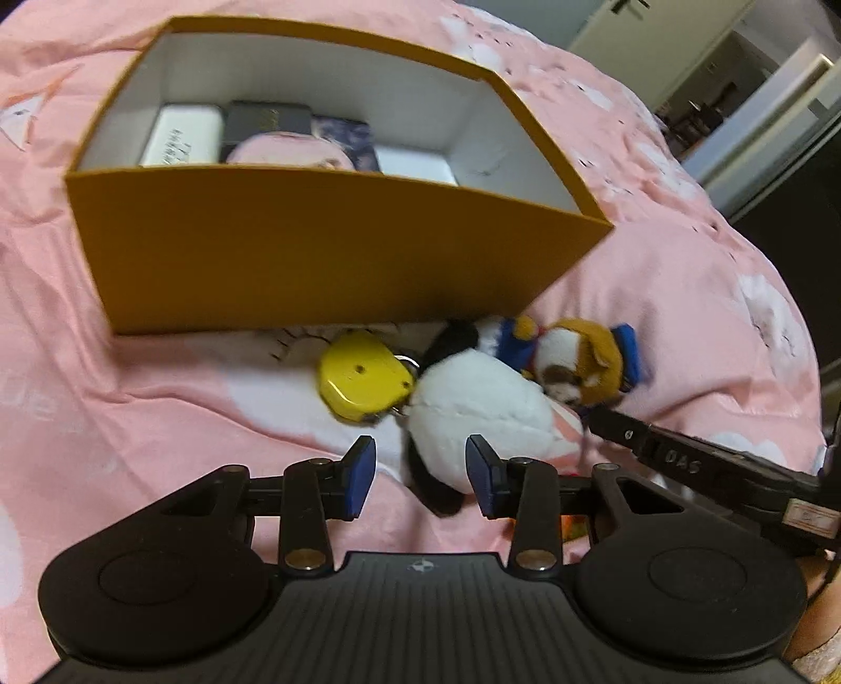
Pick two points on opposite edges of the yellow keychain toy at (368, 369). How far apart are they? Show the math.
Actual size ≈ 4.9 cm
Opposite edges: (338, 417), (385, 344)
Apparent size = √((385 − 338)² + (417 − 344)²) = 87 px
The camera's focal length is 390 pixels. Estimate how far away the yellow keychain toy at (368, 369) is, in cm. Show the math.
Depth = focal length × actual size ÷ apparent size = 390 × 4.9 ÷ 87 = 22.0 cm
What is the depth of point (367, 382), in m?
0.21
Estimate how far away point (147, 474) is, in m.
0.14
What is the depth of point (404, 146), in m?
0.34
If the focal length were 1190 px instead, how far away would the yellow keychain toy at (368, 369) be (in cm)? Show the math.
Depth = focal length × actual size ÷ apparent size = 1190 × 4.9 ÷ 87 = 67.0 cm
